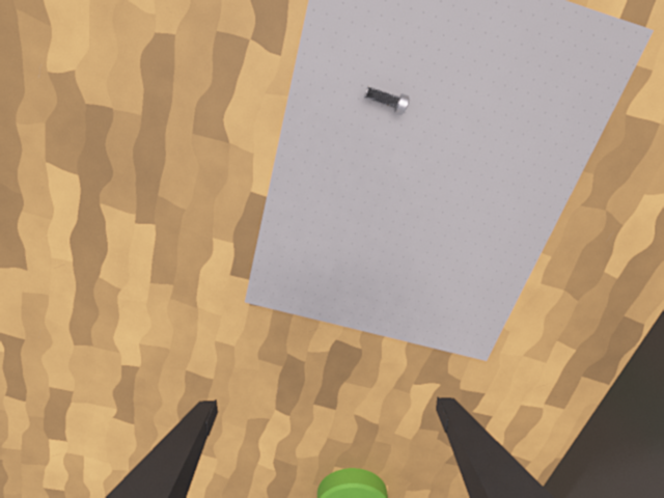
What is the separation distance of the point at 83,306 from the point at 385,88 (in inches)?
14.29

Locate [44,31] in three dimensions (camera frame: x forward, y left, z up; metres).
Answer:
(0.278, 0.229, 0.173)

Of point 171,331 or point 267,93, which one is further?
point 171,331

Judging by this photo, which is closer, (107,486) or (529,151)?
(529,151)

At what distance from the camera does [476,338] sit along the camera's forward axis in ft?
1.202

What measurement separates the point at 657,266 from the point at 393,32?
0.333m

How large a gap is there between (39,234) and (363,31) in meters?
0.348

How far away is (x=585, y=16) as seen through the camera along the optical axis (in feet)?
0.882

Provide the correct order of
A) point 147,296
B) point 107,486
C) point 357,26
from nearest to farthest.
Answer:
point 357,26, point 147,296, point 107,486

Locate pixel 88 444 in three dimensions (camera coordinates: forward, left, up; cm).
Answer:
(42.4, 29.5, -23.7)

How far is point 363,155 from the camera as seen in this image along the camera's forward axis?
305mm

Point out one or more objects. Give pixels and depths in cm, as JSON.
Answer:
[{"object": "bolt", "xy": [388, 100], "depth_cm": 28.0}]

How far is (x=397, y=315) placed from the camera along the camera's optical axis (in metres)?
0.358

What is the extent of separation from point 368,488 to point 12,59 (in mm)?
548

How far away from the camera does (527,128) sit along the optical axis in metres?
0.296

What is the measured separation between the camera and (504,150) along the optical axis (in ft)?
0.993

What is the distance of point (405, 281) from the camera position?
0.345 metres

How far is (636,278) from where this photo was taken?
0.345 meters
